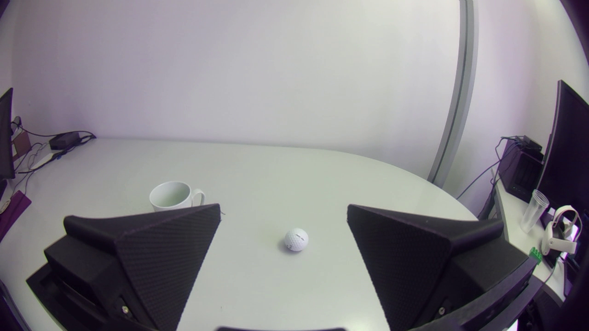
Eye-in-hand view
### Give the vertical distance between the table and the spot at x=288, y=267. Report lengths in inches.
0.0in

